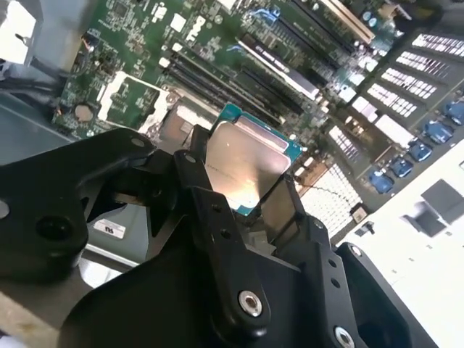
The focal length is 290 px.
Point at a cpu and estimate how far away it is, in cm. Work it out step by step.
Position in the image: (243, 165)
Edges: (209, 140), (275, 183)
Size in the image = sqrt((275 - 209)^2 + (183 - 140)^2) = 79 px
Physical size ≈ 4.0 cm
Distance = focal length * physical size / size in the image = 290 * 4.0 / 79 = 14.7 cm
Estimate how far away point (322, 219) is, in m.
0.311
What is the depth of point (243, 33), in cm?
30.1
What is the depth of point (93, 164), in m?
0.084
